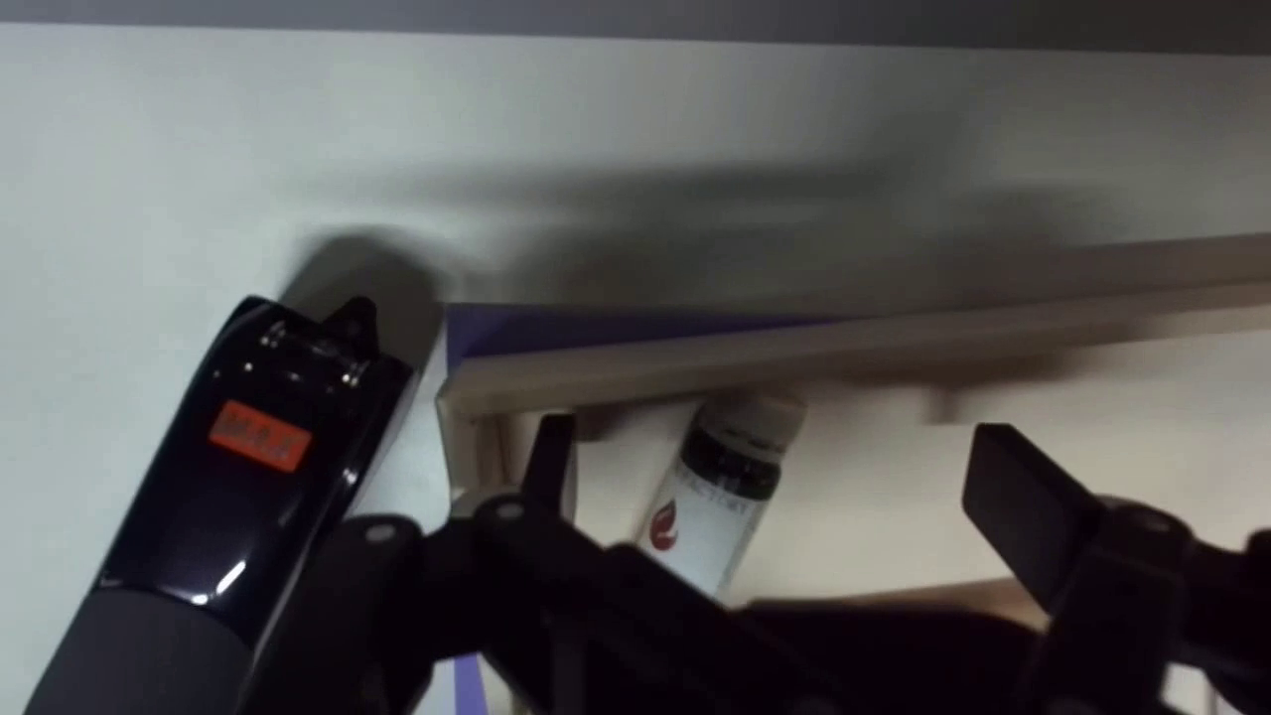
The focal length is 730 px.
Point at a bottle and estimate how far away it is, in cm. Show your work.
Location: (705, 522)
Edge pixels: (673, 458), (766, 505)
Apparent size = √((766 − 673)² + (505 − 458)²) = 104 px
Actual size ≈ 2.3 cm
Distance = focal length × actual size / apparent size = 730 × 2.3 / 104 = 16.1 cm
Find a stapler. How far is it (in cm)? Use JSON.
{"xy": [248, 498], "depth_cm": 12.6}
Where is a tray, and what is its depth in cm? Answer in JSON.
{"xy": [675, 369], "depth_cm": 15.7}
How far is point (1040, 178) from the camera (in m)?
0.17
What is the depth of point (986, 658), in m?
0.09
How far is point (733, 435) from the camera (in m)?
0.16
